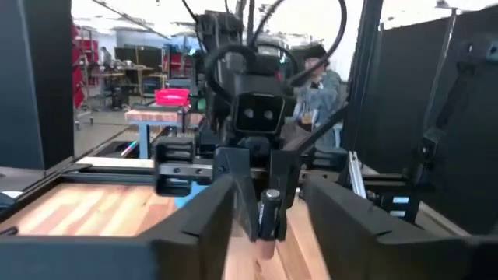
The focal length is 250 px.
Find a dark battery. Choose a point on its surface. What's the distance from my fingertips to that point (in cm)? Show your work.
Where the fingertips would meet: pixel (274, 186), depth ≈ 11.0 cm
Dark battery: pixel (270, 202), depth ≈ 15.9 cm
Ahead = object depth - fingertip depth = 15.9 - 11.0 = 4.9 cm
Right of the fingertips ≈ 0.2 cm
Down from the fingertips ≈ 1.9 cm
Total distance = √(ahead² + right² + down²) = √(4.9² + 0.2² + 1.9²) = 5.3 cm
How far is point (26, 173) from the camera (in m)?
2.629
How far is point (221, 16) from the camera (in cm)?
44.9
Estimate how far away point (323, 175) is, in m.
0.254
